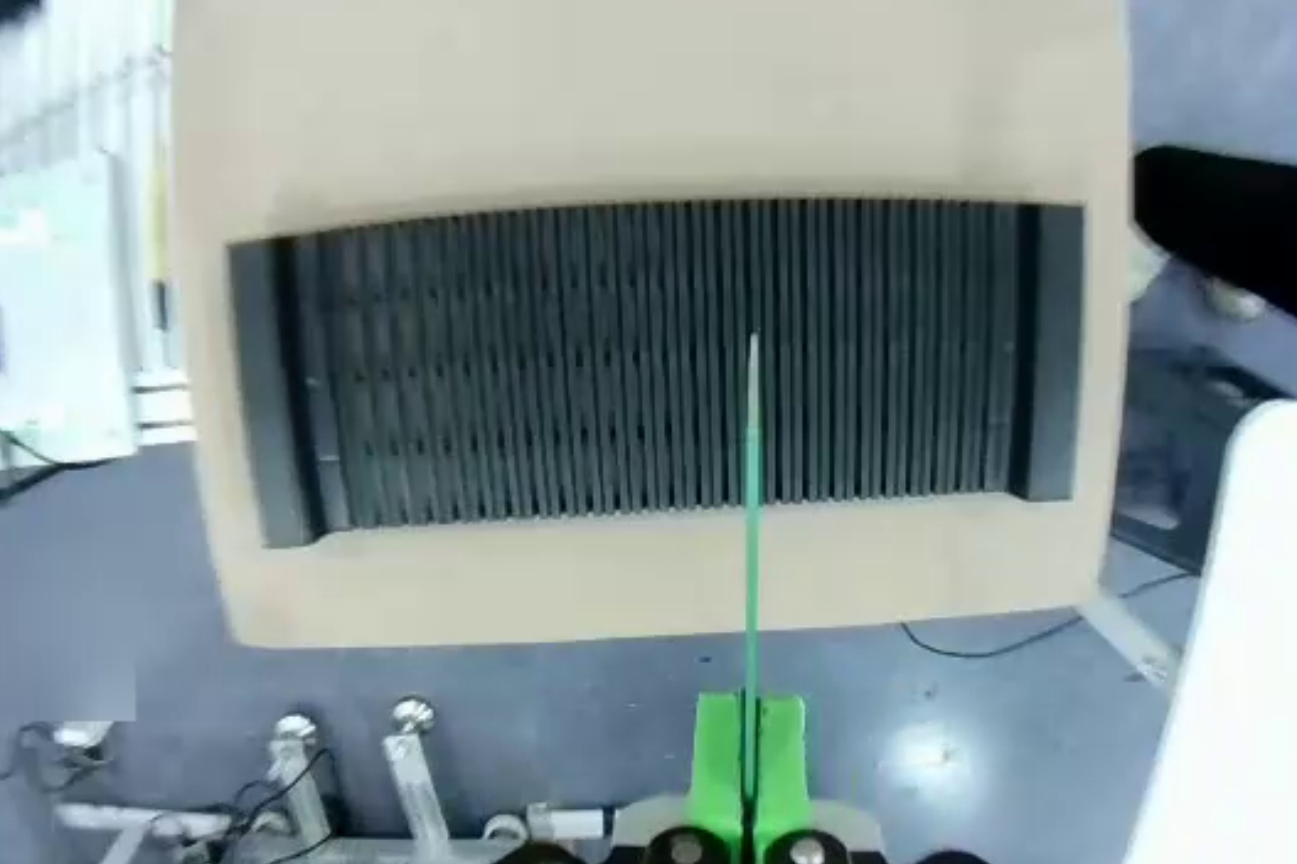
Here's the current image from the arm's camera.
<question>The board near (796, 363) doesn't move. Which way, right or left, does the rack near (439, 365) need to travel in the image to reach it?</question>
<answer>right</answer>
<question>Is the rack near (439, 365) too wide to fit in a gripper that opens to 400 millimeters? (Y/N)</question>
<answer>N</answer>
